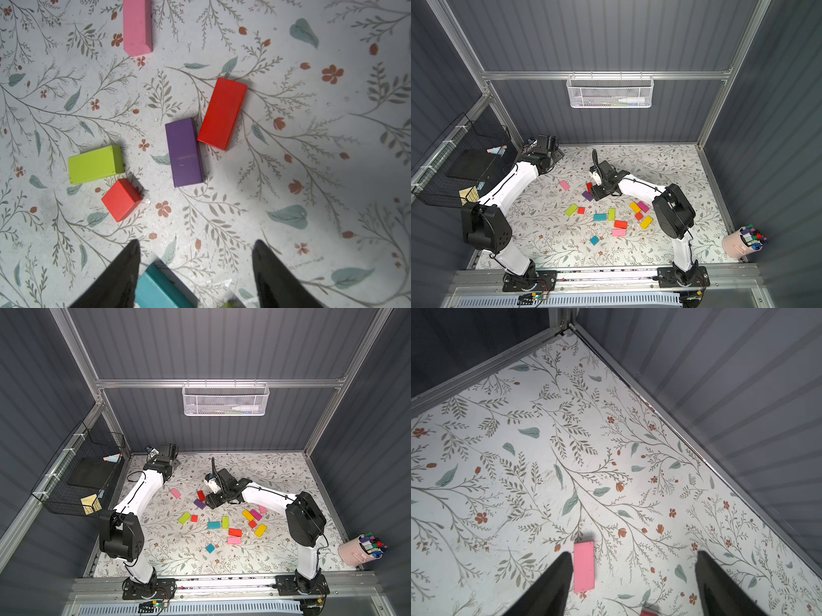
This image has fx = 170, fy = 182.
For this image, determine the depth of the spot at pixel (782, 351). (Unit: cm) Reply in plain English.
That's 21.9cm.
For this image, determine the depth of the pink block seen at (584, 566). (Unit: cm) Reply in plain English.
That's 25.3cm.
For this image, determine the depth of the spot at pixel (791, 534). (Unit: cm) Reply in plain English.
That's 42.3cm.
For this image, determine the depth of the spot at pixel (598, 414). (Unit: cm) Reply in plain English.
That's 34.5cm.
